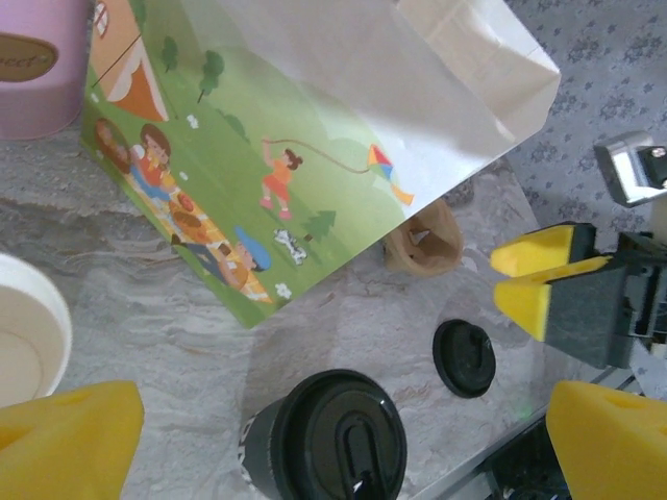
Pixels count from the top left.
Q1. Ranking the objects by how close they appear to the image's bottom edge, closest first, does the pink cup rank above the black lid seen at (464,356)?
A1. no

Q2. In a copy of this image mirrored left-to-right, is the black lid to the right or left of the pink cup?
A2. left

Q3. A curtain drawn across the picture starting from the left side would cover which first, the black lid or the pink cup?
A3. the pink cup

